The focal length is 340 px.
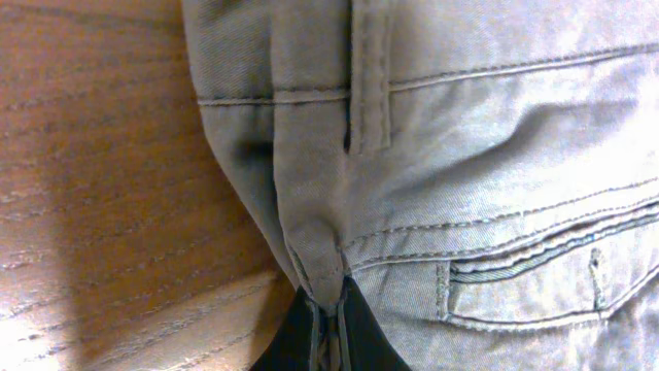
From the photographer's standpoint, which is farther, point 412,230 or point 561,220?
point 561,220

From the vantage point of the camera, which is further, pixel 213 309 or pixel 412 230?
pixel 412 230

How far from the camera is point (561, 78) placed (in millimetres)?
132

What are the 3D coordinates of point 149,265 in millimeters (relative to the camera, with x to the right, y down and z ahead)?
(-46, 21, 87)

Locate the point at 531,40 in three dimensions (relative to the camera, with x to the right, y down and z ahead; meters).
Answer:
(0.077, -0.053, 0.123)

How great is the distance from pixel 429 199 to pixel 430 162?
1.3cm

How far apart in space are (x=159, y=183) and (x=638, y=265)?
214 millimetres

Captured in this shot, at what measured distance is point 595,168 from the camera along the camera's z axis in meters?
0.145

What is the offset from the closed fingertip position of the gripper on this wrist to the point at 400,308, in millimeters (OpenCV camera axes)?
(26, 9, 24)

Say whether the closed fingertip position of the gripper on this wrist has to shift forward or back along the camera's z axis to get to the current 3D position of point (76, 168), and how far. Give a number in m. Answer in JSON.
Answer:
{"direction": "back", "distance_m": 0.017}

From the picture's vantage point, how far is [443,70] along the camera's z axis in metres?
0.111

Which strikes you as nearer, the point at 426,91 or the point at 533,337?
the point at 426,91

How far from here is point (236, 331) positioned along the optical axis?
3.95 inches

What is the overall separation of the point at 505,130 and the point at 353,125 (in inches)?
2.52

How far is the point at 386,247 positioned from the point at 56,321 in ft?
0.304

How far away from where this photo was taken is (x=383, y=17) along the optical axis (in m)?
0.097

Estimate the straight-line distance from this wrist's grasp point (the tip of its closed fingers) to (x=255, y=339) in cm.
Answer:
2.7

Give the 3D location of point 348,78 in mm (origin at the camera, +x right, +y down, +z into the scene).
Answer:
(6, -31, 98)

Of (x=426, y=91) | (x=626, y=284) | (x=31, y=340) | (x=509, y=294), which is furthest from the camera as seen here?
(x=626, y=284)

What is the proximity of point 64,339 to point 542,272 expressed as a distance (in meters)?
0.166

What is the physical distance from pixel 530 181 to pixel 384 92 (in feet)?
0.247

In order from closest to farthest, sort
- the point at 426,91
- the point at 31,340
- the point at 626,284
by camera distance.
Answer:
the point at 31,340
the point at 426,91
the point at 626,284

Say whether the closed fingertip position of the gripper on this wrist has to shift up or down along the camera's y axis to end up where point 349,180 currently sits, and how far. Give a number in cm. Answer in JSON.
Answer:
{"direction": "up", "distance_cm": 3.6}

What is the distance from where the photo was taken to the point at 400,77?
10.4 centimetres

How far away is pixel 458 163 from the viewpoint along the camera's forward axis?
12.0cm

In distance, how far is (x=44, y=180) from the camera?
0.245ft

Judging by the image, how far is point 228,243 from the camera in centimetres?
9.7
